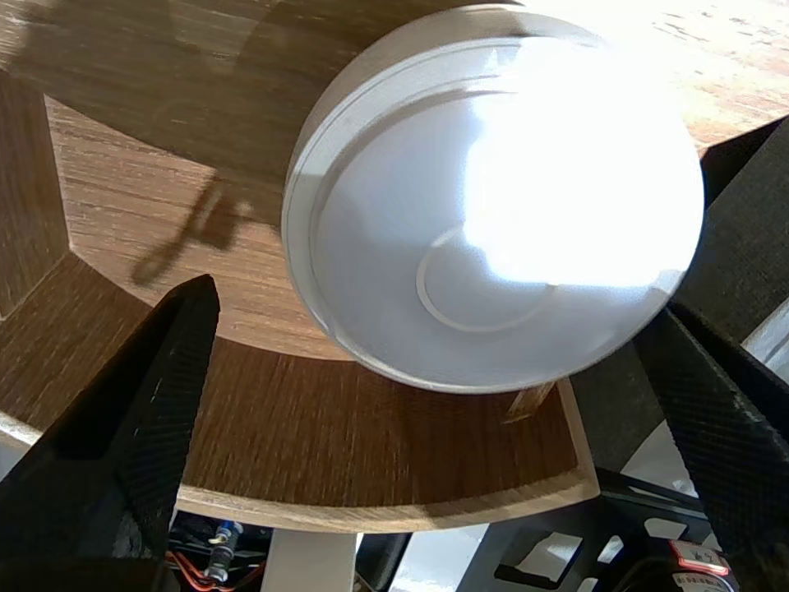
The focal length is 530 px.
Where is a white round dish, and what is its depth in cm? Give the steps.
Position in the image: (493, 205)
Edges: (283, 198), (703, 198)
Apparent size = 703 - 283 = 420 px
Real size: about 7.4 cm
Distance from the camera = focal length * real size / apparent size = 530 * 7.4 / 420 = 9.3 cm
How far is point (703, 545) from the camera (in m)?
0.392
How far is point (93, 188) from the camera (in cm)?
28.1
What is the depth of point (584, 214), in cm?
9.1
